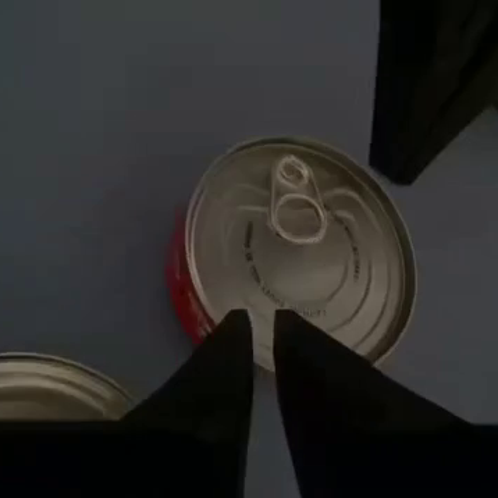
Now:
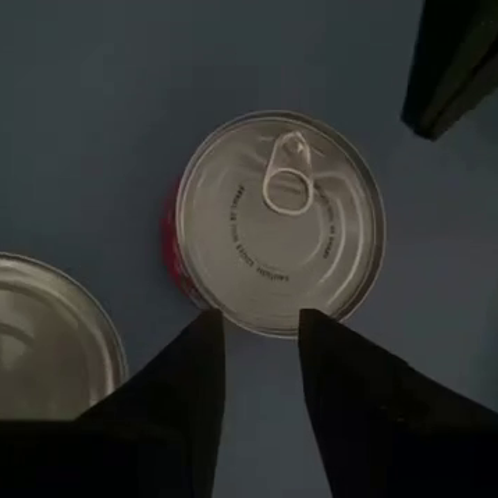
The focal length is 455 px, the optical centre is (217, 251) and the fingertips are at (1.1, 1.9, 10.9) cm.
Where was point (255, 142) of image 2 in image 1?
[251, 175]
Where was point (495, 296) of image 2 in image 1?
out of view
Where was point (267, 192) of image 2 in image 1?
[278, 224]
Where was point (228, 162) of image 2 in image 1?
[229, 201]
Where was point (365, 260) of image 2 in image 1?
[397, 276]
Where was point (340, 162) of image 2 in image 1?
[343, 177]
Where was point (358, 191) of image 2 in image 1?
[369, 204]
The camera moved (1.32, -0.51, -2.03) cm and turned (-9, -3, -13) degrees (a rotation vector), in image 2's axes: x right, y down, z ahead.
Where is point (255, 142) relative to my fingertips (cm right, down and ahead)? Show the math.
In image 1: (251, 175)
Lens distortion: small
Corrected for the turn = (251, 175) rotated by (9, 3, 13) degrees = (302, 112)
Shift in x = 302 - 255 = 47 px
Pixels from centre = 302 - 217 = 85 px
Depth = (focal length · move right - pixels from centre · move ahead) / shift = (455 · 1.32 - 85 · (-2.03)) / 47 = (600.6 - (-172.55)) / 47 = 773.15 / 47 = 16.4 cm
Right of the camera = (x - centre x) · depth / focal length = (255 - 217) · 16.4 / 455 = 1.4 cm
Down from the camera = (y - centre y) · depth / focal length = (142 - 251) · 16.4 / 455 = -3.9 cm
From the fingertips = (right, down, depth) - fingertips = (1.4, -3.9, 16.4) - (1.1, 1.9, 10.9) = (0.3, -5.8, 5.5) cm
Would closing now pinch that exact spot? no
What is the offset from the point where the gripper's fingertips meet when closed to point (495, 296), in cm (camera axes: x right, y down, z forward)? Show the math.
In image 1: out of view, so can't triangulate
Depth ≈ 23.9 cm
Right of the camera ≈ 14.8 cm
Down from the camera ≈ 2.4 cm
From the fingertips = (right, down, depth) - fingertips = (14.8, 2.4, 23.9) - (1.1, 1.9, 10.9) = (13.7, 0.5, 13.0) cm
Would closing now pinch that exact spot? no
